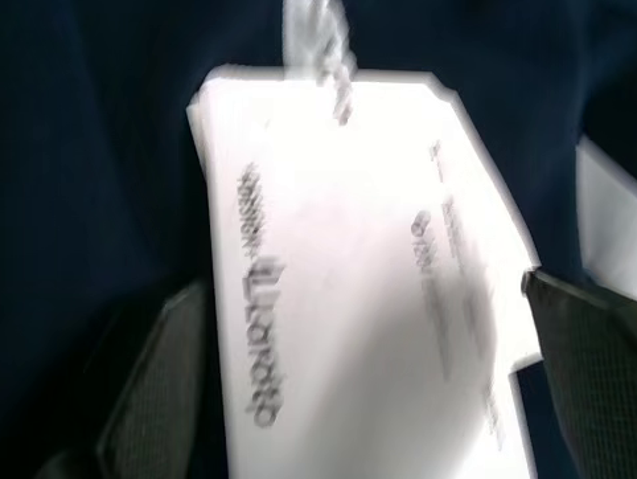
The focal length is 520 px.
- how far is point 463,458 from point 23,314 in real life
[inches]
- 3.1 inches
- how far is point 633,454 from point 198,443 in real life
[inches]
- 2.4 inches
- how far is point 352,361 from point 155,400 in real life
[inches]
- 1.4 inches
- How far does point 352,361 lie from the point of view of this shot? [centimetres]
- 9.2 centimetres
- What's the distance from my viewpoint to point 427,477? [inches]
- 3.6 inches
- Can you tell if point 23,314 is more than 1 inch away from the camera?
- yes
